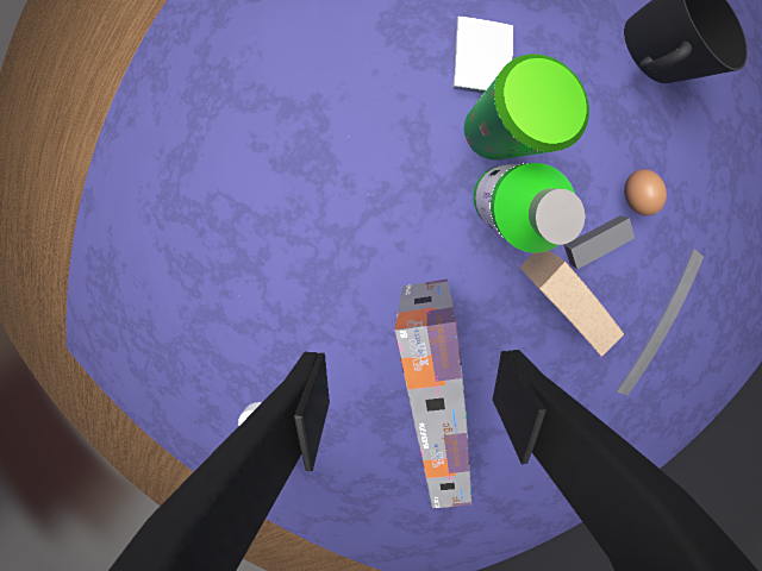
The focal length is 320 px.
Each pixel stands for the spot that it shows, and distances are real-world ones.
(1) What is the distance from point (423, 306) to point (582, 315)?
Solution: 13.7 centimetres
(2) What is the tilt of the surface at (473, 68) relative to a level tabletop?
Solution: 0 degrees
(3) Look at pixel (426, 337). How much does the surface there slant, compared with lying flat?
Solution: 0 degrees
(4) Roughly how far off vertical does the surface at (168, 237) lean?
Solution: 90 degrees
